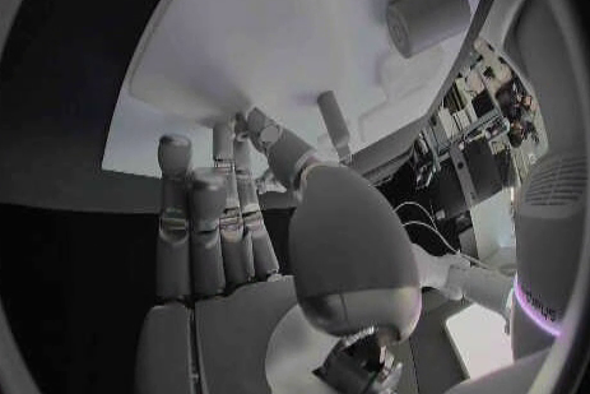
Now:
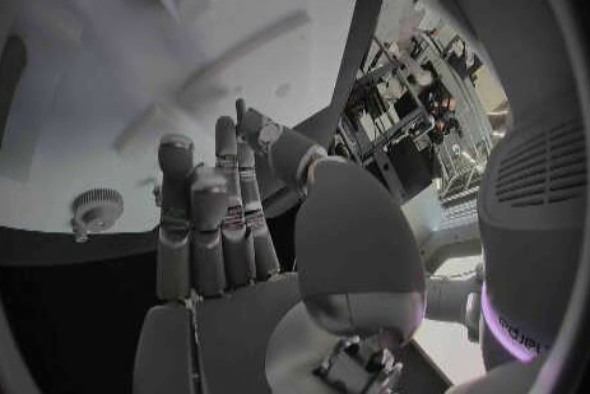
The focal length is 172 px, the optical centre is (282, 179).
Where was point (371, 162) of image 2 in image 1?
[447, 158]
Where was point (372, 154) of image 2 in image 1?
[448, 151]
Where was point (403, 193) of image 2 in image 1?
[474, 194]
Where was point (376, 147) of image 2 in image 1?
[452, 144]
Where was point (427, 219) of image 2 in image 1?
[496, 231]
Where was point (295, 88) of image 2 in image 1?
[407, 110]
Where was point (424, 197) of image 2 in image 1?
[495, 204]
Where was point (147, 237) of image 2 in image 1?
[272, 197]
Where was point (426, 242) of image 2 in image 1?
[491, 256]
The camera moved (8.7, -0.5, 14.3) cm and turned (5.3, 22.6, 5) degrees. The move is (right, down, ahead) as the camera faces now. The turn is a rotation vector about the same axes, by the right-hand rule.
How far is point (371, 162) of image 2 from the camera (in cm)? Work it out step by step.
Same point in image 1: (447, 158)
Lens distortion: too large to triangulate
Estimated depth ~ 113.3 cm
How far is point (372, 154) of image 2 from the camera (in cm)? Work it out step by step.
Same point in image 1: (448, 151)
Lens distortion: too large to triangulate
Estimated depth ~ 108.2 cm
